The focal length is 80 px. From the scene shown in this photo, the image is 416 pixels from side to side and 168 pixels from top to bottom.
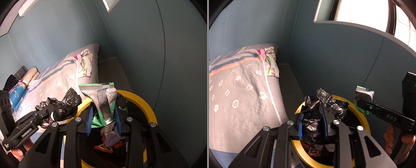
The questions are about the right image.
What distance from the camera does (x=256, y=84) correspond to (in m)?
0.317

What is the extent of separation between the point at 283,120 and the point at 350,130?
10.13 inches

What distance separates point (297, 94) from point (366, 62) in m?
0.870

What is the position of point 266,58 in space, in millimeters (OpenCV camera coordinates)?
(-394, -255, 569)

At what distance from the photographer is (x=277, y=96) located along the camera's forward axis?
356 mm

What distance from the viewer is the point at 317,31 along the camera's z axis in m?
0.568

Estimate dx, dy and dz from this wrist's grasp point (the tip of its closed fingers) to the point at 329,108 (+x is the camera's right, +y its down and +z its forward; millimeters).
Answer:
(31, 2, 6)

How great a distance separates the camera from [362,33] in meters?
0.257

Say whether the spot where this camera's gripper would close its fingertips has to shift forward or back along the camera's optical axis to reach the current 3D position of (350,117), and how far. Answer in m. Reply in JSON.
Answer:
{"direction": "forward", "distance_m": 0.156}

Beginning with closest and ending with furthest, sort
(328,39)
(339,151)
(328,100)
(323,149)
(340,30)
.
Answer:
(339,151) → (328,100) → (323,149) → (340,30) → (328,39)

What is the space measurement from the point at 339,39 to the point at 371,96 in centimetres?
40.2

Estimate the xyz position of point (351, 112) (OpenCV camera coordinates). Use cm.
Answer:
(16.0, 10.0, 28.4)

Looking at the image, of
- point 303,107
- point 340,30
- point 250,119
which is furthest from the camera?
point 340,30

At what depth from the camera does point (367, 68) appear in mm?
286

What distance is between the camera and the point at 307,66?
2.732 feet

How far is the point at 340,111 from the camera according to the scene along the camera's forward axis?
13.3 centimetres

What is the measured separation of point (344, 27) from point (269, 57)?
62.4 centimetres

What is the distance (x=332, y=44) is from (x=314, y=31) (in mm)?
307

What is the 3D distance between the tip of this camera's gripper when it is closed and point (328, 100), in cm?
3.9

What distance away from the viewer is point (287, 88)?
1.061 meters

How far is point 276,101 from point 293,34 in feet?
4.441

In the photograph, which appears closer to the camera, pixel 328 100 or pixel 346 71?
pixel 328 100

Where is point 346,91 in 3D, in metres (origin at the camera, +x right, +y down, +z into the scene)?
(0.194, 0.019, 0.419)

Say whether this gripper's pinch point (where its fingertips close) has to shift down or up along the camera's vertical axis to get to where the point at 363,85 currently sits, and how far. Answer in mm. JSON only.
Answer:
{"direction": "up", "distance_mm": 46}

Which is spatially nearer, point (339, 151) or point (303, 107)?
point (339, 151)

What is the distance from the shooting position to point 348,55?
1.207 feet
